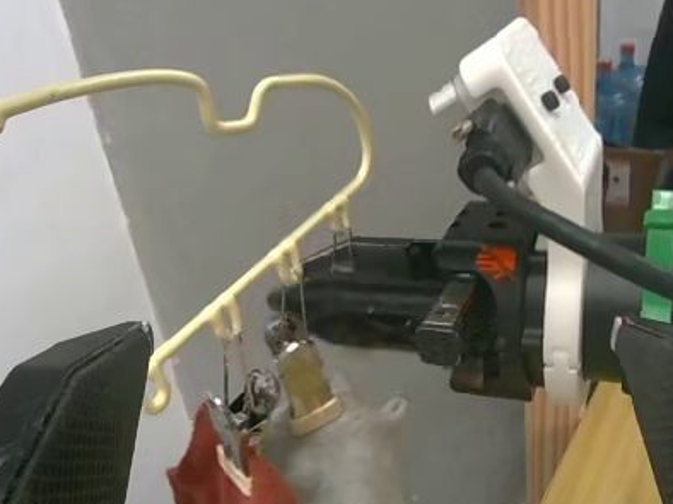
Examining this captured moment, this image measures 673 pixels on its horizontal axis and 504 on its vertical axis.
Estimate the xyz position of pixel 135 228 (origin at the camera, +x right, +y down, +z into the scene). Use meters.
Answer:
(-0.304, -0.036, 1.010)

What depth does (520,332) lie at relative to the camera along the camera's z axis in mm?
213

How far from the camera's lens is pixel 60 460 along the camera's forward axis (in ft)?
0.22

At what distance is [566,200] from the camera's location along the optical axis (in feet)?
0.64

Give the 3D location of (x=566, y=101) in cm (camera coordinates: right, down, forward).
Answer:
(6.8, -4.4, 20.0)

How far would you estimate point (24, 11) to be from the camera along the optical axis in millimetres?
860

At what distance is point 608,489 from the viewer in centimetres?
42.6

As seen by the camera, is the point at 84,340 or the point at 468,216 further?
the point at 468,216

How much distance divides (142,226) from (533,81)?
0.88 metres

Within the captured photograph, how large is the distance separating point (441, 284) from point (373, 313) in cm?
2.5

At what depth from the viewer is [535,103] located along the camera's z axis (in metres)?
0.18

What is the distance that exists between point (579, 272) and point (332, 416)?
9.1 cm

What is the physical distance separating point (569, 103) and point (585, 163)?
0.02 meters

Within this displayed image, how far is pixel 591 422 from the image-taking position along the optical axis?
0.48 metres

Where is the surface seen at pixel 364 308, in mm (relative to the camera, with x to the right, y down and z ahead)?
(9, 20, 232)

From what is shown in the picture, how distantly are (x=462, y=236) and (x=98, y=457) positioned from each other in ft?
0.53

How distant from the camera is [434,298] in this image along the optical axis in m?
0.22

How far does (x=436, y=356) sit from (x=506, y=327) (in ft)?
0.09

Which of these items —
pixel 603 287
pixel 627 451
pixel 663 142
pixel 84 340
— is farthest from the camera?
pixel 663 142

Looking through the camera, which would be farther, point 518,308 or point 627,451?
point 627,451

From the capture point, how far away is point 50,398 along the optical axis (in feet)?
0.23

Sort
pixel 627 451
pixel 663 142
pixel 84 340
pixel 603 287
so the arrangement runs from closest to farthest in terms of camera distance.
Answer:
pixel 84 340 → pixel 603 287 → pixel 627 451 → pixel 663 142

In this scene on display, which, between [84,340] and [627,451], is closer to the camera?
[84,340]
